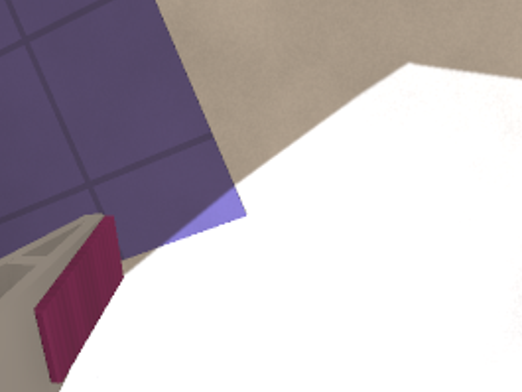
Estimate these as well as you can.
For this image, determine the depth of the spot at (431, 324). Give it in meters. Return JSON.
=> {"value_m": 0.143}
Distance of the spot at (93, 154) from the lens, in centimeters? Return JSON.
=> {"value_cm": 16.0}
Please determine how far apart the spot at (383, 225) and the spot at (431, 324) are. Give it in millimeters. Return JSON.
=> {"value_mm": 28}
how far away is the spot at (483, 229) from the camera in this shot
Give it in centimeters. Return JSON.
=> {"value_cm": 13.1}
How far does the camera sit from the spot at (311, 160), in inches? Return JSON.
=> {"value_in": 5.5}
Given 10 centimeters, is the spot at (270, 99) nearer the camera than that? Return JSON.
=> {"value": false}
